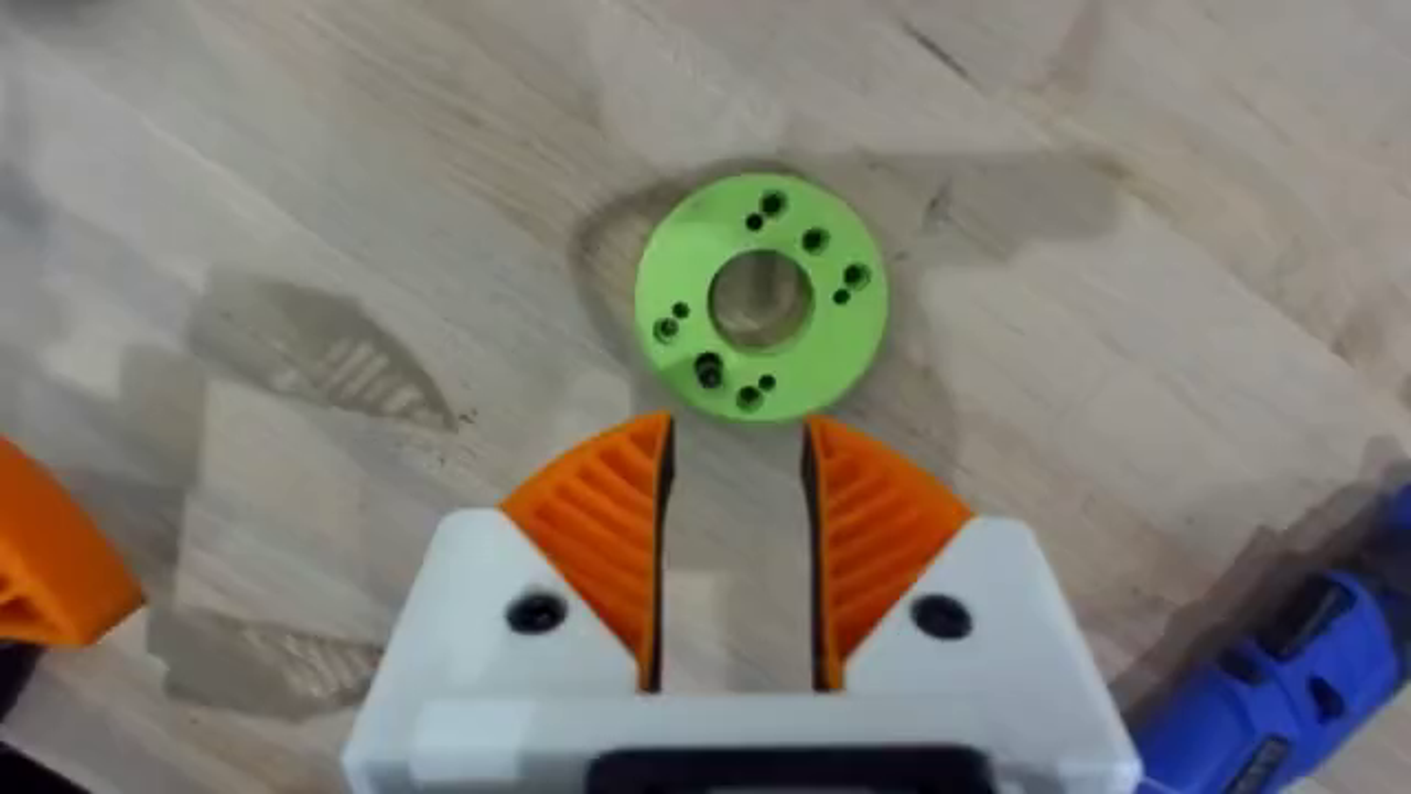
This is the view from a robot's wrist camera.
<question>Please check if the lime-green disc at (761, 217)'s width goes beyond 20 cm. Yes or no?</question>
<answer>no</answer>
